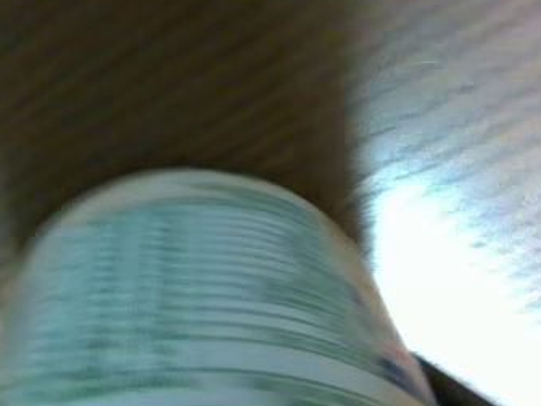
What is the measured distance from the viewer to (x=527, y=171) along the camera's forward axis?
9.9 cm

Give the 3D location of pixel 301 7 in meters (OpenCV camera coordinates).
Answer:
(0.004, -0.029, 0.079)

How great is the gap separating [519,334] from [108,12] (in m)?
0.104

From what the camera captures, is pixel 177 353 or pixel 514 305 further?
pixel 514 305

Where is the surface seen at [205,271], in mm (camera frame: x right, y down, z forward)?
(-9, 9, 68)

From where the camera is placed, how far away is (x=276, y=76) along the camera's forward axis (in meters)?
0.083

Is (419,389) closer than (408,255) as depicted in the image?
Yes

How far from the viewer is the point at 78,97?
0.263ft

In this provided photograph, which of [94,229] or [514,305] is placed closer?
[94,229]

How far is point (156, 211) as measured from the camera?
0.256ft

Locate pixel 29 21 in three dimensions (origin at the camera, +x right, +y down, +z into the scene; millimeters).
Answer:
(-36, -27, 73)

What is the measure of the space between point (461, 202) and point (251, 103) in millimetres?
43

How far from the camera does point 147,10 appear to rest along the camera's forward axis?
7.5 centimetres

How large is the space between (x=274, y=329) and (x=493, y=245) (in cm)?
6.0

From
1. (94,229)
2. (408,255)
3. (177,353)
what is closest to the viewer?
(177,353)

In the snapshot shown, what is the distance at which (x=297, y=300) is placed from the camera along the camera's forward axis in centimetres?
6.8

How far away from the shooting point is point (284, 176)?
0.092 metres

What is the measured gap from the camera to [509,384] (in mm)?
127

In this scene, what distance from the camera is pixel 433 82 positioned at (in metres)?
0.088

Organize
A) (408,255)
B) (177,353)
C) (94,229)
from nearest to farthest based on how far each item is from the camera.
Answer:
(177,353)
(94,229)
(408,255)

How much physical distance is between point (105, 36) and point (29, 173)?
0.027m

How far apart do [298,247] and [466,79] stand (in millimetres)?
38

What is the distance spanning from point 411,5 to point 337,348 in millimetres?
51
